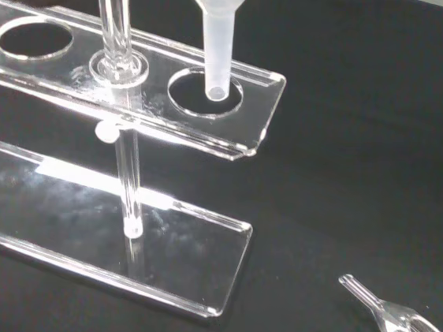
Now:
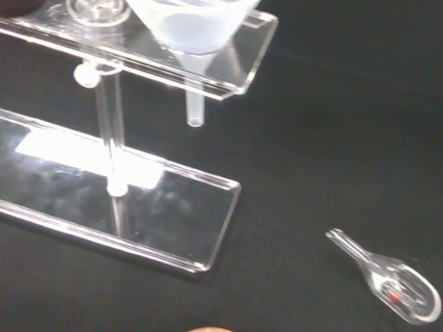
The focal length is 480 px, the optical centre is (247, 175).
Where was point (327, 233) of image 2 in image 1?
[339, 279]
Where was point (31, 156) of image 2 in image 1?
[51, 197]
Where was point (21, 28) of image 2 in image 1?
[46, 90]
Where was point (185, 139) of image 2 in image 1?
[200, 179]
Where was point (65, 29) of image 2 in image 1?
[87, 92]
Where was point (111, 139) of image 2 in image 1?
[128, 184]
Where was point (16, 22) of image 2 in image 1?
[42, 84]
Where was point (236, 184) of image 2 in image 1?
[249, 226]
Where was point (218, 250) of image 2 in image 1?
[230, 294]
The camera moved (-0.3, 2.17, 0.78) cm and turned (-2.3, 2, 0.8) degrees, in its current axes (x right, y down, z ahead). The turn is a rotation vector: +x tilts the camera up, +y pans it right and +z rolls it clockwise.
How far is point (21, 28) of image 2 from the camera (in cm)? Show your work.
In image 1: (46, 90)
Lens distortion: small
Without the rotation = (46, 90) rotated by (2.3, -2, -0.8) degrees = (23, 71)
Shift in y = 71 − 28 = 43 px
Pixels from centre = 71 − 175 = -104 px
Depth = (focal length × move down − pixels from centre × move ahead) ÷ shift = (480 × 2.17 − (-104) × 0.78) ÷ 43 = (1041.6 − (-81.12)) ÷ 43 = 1122.72 ÷ 43 = 26.1 cm
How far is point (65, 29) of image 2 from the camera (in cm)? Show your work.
In image 1: (87, 92)
Lens distortion: small
Without the rotation = (87, 92) rotated by (2.3, -2, -0.8) degrees = (66, 73)
Shift in y = 73 − 29 = 44 px
Pixels from centre = 73 − 175 = -102 px
Depth = (focal length × move down − pixels from centre × move ahead) ÷ shift = (480 × 2.17 − (-102) × 0.78) ÷ 44 = (1041.6 − (-79.56)) ÷ 44 = 1121.16 ÷ 44 = 25.5 cm
